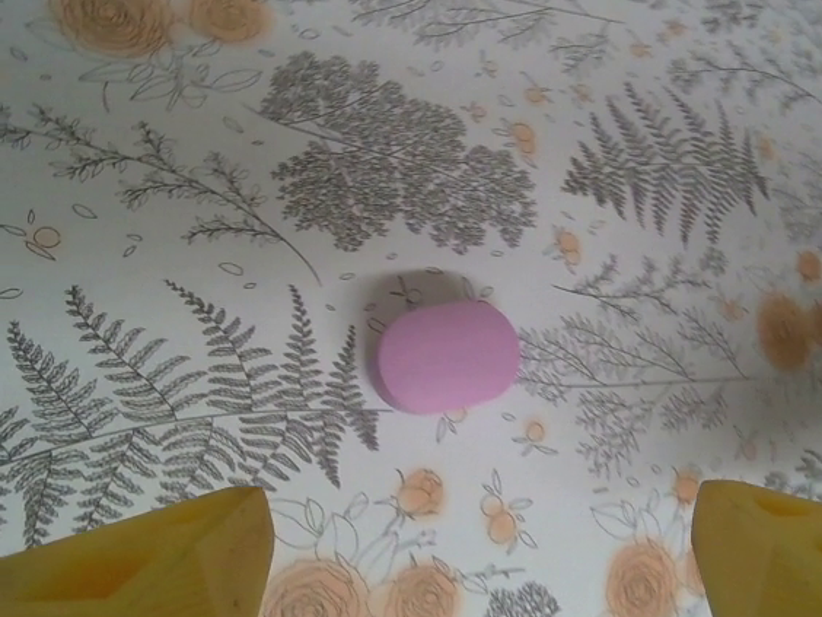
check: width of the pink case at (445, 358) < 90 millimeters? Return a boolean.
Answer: True
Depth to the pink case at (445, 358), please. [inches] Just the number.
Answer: 8.5
